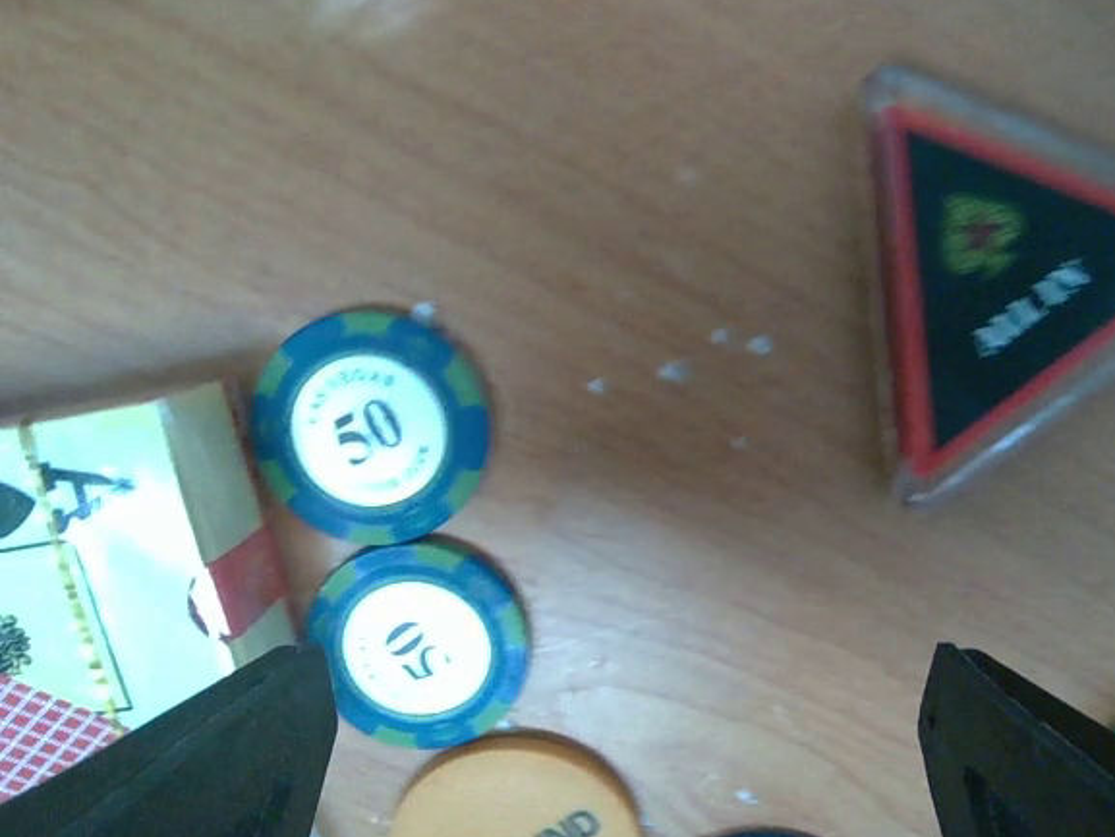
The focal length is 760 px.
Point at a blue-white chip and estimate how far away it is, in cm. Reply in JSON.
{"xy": [418, 623], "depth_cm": 13.3}
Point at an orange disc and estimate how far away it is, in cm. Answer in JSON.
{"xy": [530, 808], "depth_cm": 14.0}
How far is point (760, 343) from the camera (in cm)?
12.6
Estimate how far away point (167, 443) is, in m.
0.11
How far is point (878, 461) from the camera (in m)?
0.13
